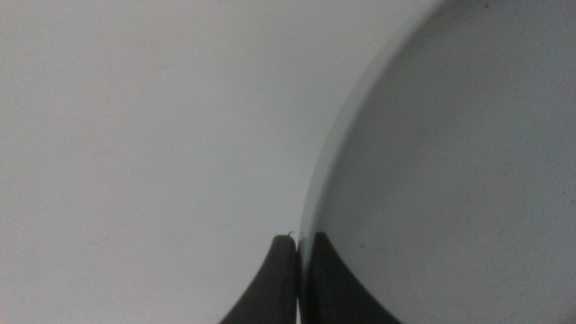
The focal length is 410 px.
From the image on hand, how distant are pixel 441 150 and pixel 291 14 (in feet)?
0.372

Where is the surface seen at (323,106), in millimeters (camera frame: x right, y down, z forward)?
(16, -30, 213)

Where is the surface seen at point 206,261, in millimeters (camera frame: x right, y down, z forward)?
(-46, 52, 220)

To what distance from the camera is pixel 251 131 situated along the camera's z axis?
21.1 centimetres

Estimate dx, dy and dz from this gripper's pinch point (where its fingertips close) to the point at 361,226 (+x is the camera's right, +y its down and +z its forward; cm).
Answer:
(1.8, -0.9, 1.0)

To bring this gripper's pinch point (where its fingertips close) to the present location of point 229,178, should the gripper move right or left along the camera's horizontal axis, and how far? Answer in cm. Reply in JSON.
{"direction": "left", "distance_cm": 3.7}

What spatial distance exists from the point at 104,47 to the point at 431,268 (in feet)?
0.573

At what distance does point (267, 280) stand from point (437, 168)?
70 mm

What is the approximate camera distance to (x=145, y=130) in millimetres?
204

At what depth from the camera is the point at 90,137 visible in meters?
0.201

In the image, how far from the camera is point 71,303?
0.214m

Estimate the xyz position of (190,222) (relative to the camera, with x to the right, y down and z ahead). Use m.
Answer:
(-0.054, 0.031, 0.215)

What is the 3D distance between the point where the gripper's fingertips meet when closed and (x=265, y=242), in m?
0.106

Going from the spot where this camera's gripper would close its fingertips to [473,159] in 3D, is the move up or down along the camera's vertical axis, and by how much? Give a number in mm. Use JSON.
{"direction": "up", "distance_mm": 30}

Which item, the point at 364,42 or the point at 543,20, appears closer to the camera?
the point at 543,20

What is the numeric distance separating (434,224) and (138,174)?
0.145m

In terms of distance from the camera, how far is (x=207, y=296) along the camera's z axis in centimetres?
22.3

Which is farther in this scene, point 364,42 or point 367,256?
point 364,42

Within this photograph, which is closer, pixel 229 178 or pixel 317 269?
pixel 317 269

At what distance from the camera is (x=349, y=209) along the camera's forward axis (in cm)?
12.7

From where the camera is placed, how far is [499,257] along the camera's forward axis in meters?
0.149

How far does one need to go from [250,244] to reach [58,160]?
10.5 centimetres

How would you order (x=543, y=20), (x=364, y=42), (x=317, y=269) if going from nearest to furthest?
1. (x=317, y=269)
2. (x=543, y=20)
3. (x=364, y=42)

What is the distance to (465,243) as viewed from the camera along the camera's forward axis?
14.1 centimetres

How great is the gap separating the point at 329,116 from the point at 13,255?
17.6 cm

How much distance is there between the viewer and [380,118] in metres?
0.122

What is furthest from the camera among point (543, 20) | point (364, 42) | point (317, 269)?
point (364, 42)
